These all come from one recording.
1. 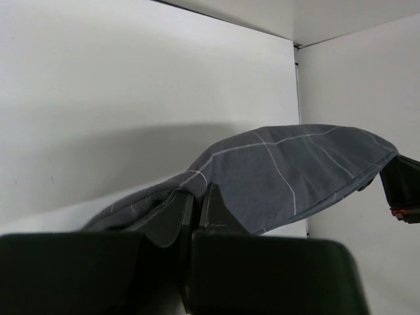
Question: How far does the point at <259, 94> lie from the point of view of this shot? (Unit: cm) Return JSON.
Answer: {"value_cm": 71.6}

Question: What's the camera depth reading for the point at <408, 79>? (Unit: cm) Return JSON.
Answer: {"value_cm": 68.9}

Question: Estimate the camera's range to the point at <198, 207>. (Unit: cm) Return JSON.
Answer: {"value_cm": 11.4}

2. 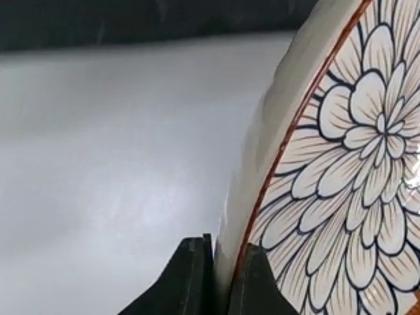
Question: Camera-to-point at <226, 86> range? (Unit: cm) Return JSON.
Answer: {"value_cm": 36.3}

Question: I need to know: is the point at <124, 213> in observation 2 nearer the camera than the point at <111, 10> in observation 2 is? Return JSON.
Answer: {"value": false}

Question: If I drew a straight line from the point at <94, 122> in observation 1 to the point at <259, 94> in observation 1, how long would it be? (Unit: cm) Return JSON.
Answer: {"value_cm": 45.5}

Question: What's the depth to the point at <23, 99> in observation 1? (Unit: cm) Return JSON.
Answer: {"value_cm": 36.3}

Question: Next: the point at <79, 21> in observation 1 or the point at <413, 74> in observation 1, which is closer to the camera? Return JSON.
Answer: {"value": "point at <79, 21> in observation 1"}

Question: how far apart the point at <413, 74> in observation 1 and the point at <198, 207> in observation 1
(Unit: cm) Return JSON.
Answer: {"value_cm": 82.5}

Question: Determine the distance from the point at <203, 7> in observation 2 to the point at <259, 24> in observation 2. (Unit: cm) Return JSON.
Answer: {"value_cm": 5.1}

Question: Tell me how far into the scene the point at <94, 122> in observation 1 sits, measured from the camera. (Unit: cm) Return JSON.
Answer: {"value_cm": 42.6}

